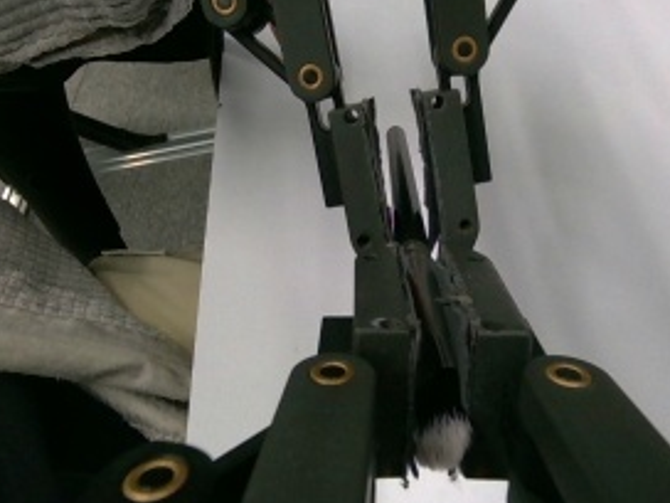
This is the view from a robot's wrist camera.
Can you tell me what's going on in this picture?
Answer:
Dark gripper jaws hold a slim brush with white bristles over a plain white surface, with grey fabric and a carpeted floor off to the left.
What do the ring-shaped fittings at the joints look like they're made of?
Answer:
Brass-coloured metal
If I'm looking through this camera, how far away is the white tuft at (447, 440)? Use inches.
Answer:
Approximately 3.2 in.
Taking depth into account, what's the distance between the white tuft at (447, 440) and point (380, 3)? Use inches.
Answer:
Approximately 12.4 in.
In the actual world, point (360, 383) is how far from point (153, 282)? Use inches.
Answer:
Approximately 13.2 in.
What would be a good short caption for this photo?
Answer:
Brush held in a black robotic gripper
